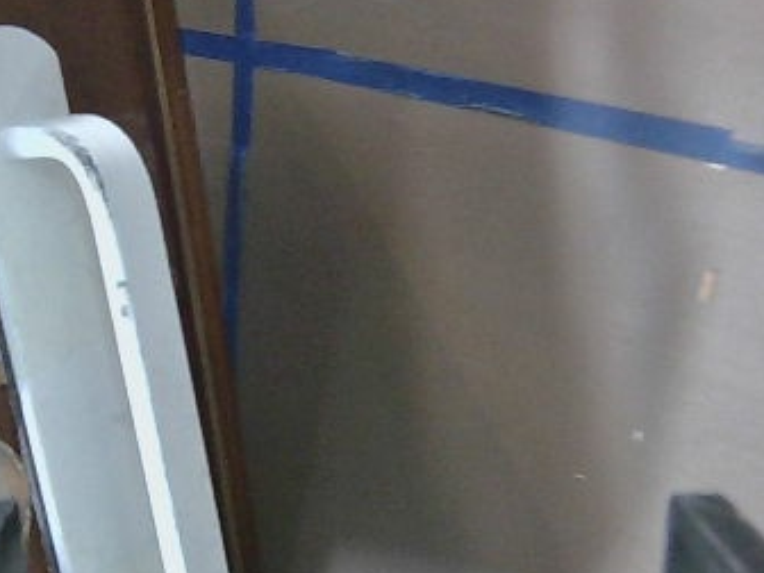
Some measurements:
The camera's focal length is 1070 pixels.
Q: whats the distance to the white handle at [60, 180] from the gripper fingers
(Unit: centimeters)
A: 11.0 cm.
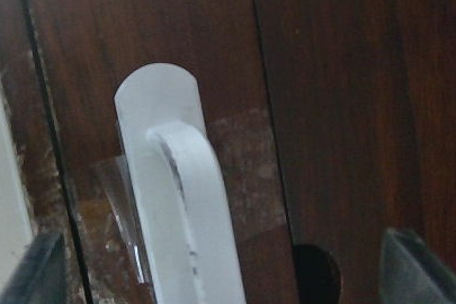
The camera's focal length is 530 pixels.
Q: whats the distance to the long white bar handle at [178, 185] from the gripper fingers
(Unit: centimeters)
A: 1.9 cm.
